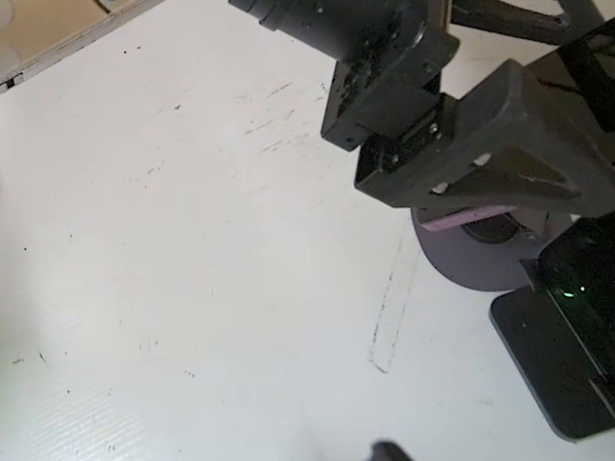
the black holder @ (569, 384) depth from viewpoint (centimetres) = 34.7
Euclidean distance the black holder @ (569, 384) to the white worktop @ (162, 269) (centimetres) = 23.2
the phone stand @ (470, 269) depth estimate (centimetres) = 37.7
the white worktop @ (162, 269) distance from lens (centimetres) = 40.0
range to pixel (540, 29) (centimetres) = 25.4
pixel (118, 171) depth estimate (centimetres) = 43.5
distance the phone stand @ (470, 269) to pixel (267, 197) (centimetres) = 12.7
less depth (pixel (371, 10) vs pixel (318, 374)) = pixel (371, 10)
